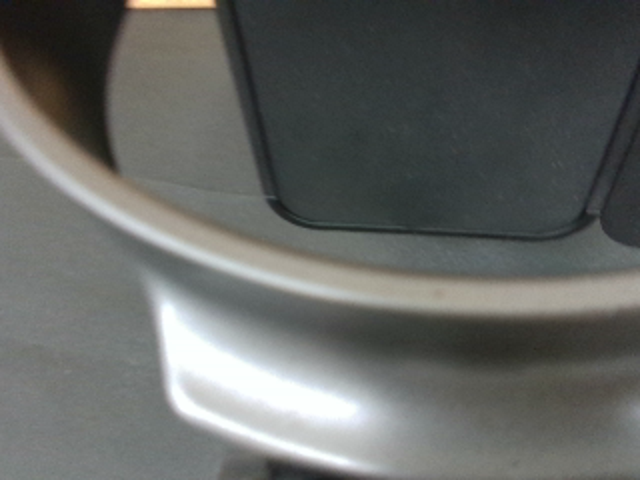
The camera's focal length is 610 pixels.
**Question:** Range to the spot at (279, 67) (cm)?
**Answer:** about 18.7 cm

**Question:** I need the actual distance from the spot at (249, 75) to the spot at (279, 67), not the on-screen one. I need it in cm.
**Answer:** about 1.1 cm

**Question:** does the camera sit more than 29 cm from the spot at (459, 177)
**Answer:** no

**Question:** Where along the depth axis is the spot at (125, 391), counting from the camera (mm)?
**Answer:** about 317 mm

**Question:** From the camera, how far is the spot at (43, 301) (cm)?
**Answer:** about 34.7 cm

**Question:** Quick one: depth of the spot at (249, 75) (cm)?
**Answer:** about 19.1 cm

